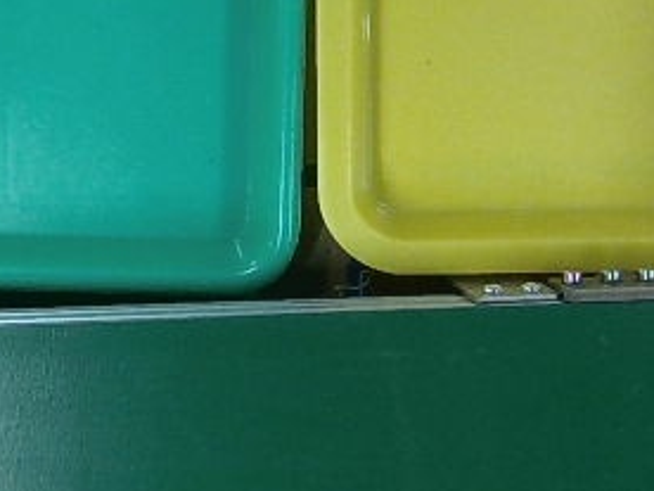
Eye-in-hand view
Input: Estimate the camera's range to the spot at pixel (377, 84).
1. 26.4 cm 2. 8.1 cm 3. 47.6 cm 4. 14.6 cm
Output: 3
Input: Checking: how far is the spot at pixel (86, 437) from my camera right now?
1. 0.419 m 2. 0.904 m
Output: 1
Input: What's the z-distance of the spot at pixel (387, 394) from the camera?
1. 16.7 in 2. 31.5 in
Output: 1
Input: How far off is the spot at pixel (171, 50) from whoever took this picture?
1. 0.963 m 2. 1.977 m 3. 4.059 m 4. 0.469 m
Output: 4
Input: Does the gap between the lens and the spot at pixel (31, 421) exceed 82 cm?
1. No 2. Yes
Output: 1
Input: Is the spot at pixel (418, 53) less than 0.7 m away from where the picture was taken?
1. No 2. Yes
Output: 2
